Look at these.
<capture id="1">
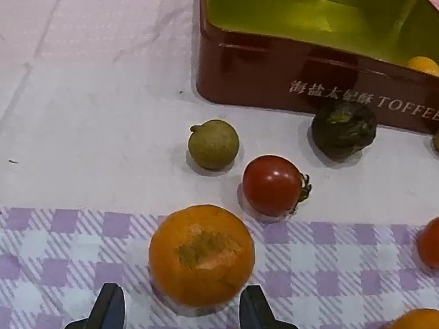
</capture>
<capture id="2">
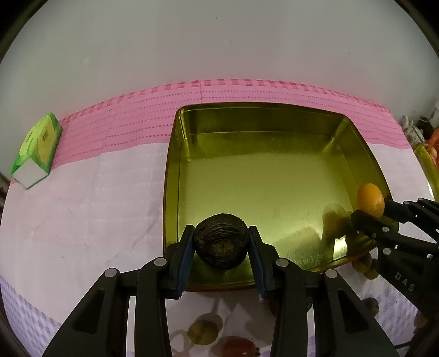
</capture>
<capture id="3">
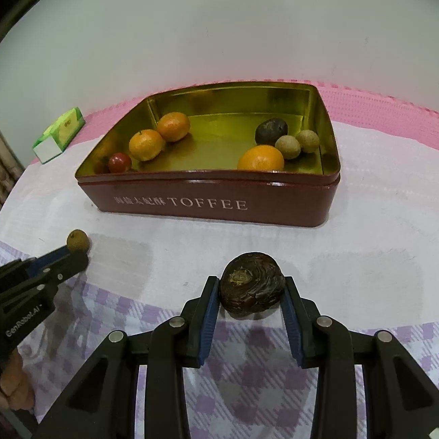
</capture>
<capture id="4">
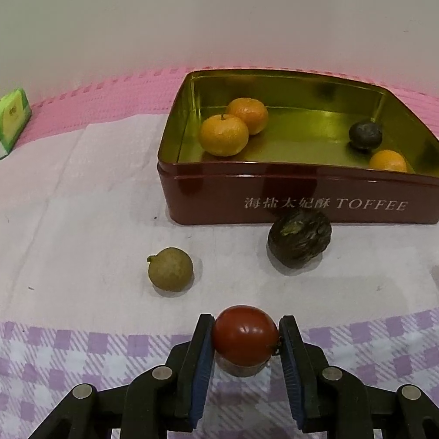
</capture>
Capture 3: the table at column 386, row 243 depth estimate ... 14 centimeters
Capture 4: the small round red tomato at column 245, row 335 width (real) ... 3 centimeters
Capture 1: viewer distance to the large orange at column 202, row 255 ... 12 centimeters
